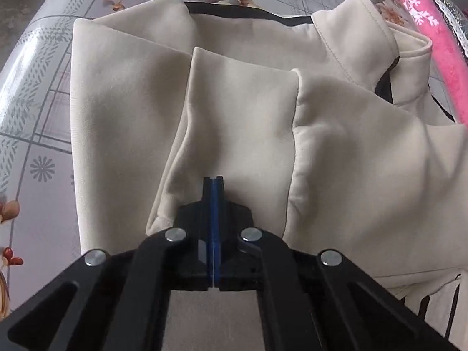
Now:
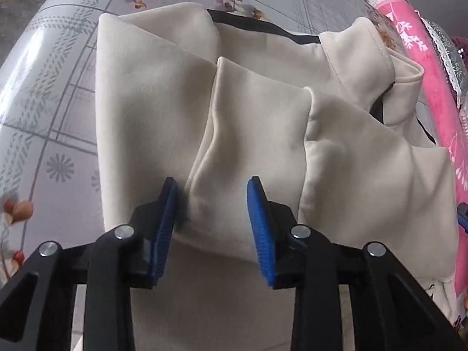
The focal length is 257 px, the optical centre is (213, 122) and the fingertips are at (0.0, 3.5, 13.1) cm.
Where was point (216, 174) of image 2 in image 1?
[192, 168]
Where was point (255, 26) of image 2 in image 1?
[240, 12]
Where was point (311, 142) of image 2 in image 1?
[301, 128]
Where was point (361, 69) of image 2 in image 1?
[358, 46]
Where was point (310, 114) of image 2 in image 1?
[299, 98]
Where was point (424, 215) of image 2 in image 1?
[444, 199]
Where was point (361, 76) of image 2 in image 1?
[359, 53]
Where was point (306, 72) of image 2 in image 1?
[298, 55]
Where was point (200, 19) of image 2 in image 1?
[175, 12]
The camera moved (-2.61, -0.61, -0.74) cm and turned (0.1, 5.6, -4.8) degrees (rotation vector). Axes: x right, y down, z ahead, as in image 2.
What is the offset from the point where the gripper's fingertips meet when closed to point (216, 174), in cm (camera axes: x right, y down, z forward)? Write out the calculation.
In image 1: (192, 168)
Lens distortion: small
Corrected for the turn = (192, 168) rotated by (-0.1, -5.6, 4.8) degrees = (163, 166)
Disparity in x = 163 − 216 = -53 px
Pixels from centre = 163 − 213 = -50 px
Depth = (focal length × move right − pixels from centre × move ahead) ÷ disparity = (257 × (-2.61) − (-50) × (-0.74)) ÷ (-53) = (-670.77 − 37) ÷ (-53) = -707.77 ÷ (-53) = 13.4 cm
Right of the camera = (x − centre x) × depth ÷ focal length = (216 − 213) × 13.4 ÷ 257 = 0.2 cm
Down from the camera = (y − centre y) × depth ÷ focal length = (174 − 122) × 13.4 ÷ 257 = 2.7 cm
Offset = (right, down, depth) − fingertips = (0.2, 2.7, 13.4) − (0.0, 3.5, 13.1) = (0.2, -0.8, 0.3) cm
Between the fingers? maybe
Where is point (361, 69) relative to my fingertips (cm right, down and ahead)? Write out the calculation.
In image 1: (358, 46)
Lens distortion: large, but it has little effect on this depth
Corrected for the turn = (358, 46) rotated by (-0.1, -5.6, 4.8) degrees = (332, 61)
Disparity in x = 332 − 361 = -29 px
Pixels from centre = 332 − 213 = 119 px
Depth = (focal length × move right − pixels from centre × move ahead) ÷ disparity = (257 × (-2.61) − 119 × (-0.74)) ÷ (-29) = (-670.77 − (-88.06)) ÷ (-29) = -582.71 ÷ (-29) = 20.1 cm
Right of the camera ≈ 13.3 cm
Down from the camera ≈ -4.8 cm
Offset = (right, down, depth) − fingertips = (13.3, -4.8, 20.1) − (0.0, 3.5, 13.1) = (13.3, -8.3, 7.0) cm
Between the fingers? no
